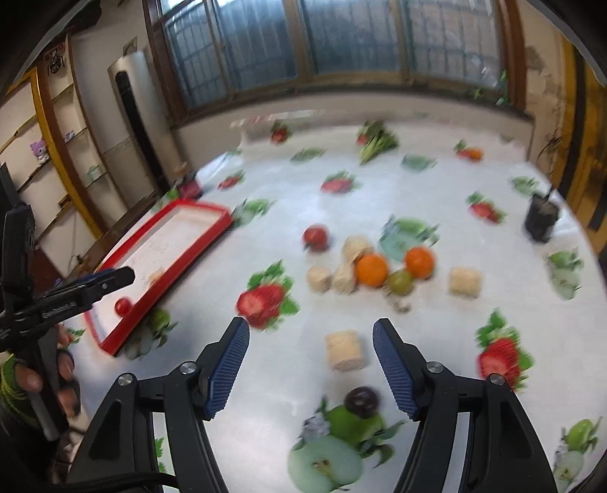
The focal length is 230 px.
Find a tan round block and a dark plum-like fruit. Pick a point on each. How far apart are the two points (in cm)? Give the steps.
Tan round block: at (346, 350), depth ≈ 17.6 cm
Dark plum-like fruit: at (362, 401), depth ≈ 14.9 cm
Offset in the image plane ≈ 3.5 cm
Depth offset = 17.6 - 14.9 = 2.7 cm
Total distance = sqrt(offset in the image plane^2 + depth offset^2) = sqrt(3.5^2 + 2.7^2) = 4.4 cm
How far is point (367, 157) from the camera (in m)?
0.452
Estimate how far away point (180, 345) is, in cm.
22.8
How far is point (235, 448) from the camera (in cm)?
14.6
